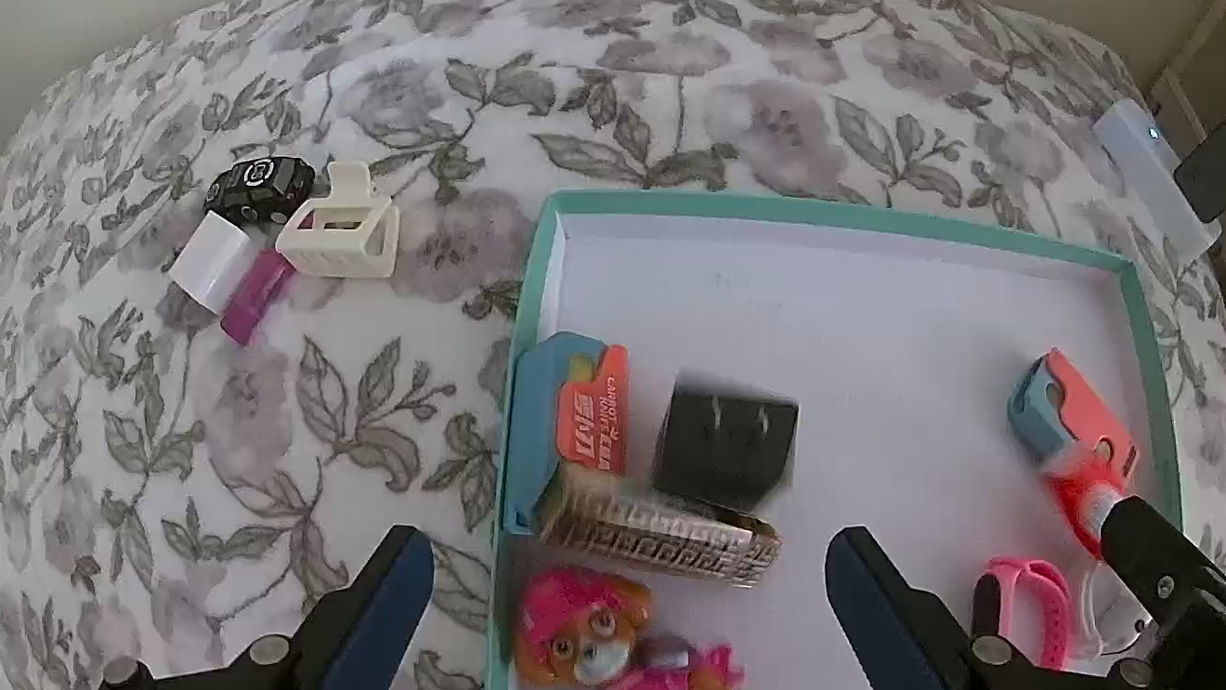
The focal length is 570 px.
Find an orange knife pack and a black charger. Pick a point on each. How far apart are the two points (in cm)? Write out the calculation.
Orange knife pack: at (581, 431), depth ≈ 18.5 cm
Black charger: at (723, 442), depth ≈ 15.7 cm
Difference in the image plane ≈ 4.2 cm
Depth difference = 18.5 - 15.7 = 2.8 cm
Straight-line distance = √(difference in the image plane² + depth difference²) = √(4.2² + 2.8²) = 5.0 cm
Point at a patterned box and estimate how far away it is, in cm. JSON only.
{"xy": [666, 542], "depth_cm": 16.9}
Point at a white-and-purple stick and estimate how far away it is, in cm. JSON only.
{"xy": [234, 277], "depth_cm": 23.5}
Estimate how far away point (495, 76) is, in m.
0.277
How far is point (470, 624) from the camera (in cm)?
19.4
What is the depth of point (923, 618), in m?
0.076
